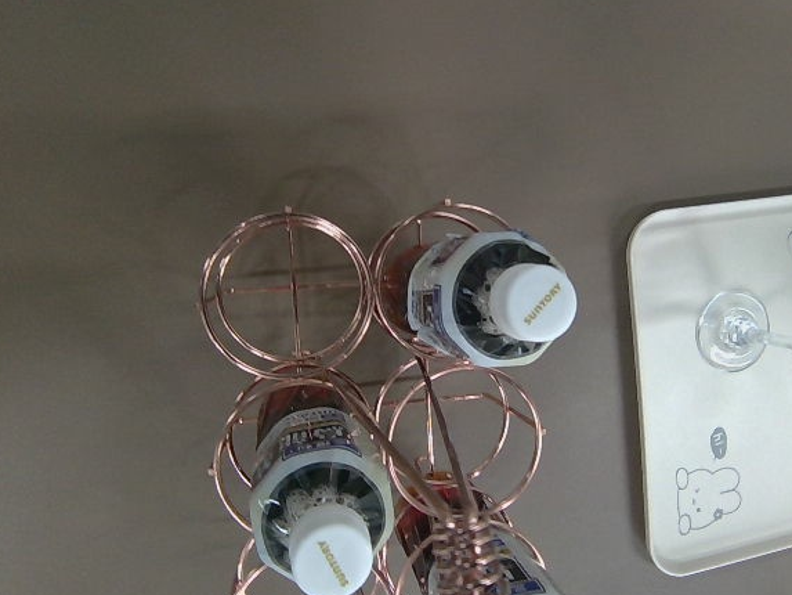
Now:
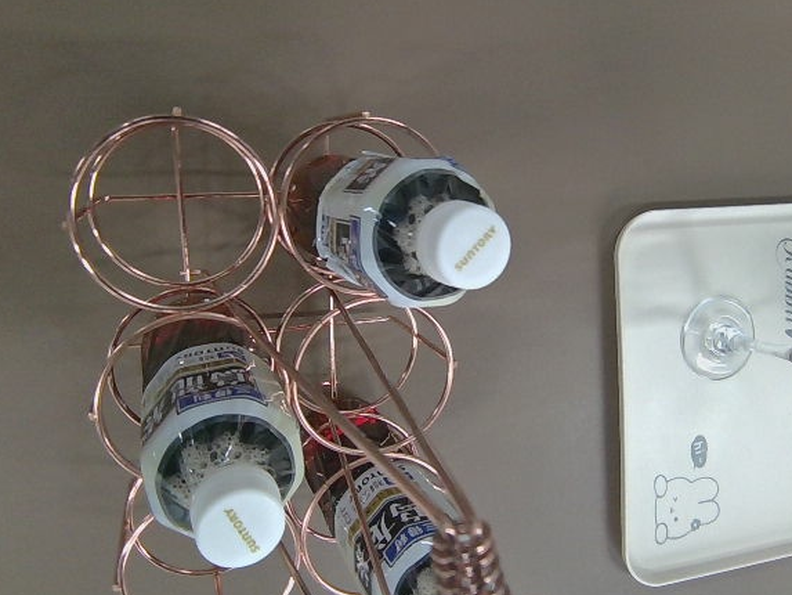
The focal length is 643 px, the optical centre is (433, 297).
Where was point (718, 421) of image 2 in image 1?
[736, 412]
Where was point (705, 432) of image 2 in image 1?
[724, 424]
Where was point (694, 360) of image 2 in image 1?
[710, 353]
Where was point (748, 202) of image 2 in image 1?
[757, 195]
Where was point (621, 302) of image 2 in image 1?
[635, 301]
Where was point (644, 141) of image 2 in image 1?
[651, 142]
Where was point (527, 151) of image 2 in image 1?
[535, 159]
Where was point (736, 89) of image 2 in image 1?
[740, 84]
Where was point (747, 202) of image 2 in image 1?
[756, 196]
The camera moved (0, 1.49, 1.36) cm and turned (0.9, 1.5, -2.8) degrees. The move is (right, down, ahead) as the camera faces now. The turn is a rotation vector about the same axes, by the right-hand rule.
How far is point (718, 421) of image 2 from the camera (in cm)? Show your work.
In image 1: (736, 412)
Lens distortion: small
Without the rotation = (736, 412) rotated by (-0.9, -1.5, 2.8) degrees = (710, 435)
Parallax in y = 435 - 421 = 14 px
Pixels from centre = 435 - 297 = 138 px
Depth = (focal length * move down - pixels from centre * move ahead) / parallax = (643 * 1.49 - 138 * 1.36) / 14 = (958.07 - 187.68) / 14 = 770.39 / 14 = 55.0 cm
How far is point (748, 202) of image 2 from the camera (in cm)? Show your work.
In image 1: (757, 195)
Lens distortion: small
Without the rotation = (757, 195) rotated by (-0.9, -1.5, 2.8) degrees = (740, 222)
Parallax in y = 222 - 202 = 20 px
Pixels from centre = 222 - 297 = -75 px
Depth = (focal length * move down - pixels from centre * move ahead) / parallax = (643 * 1.49 - (-75) * 1.36) / 20 = (958.07 - (-102)) / 20 = 1060.07 / 20 = 53.0 cm
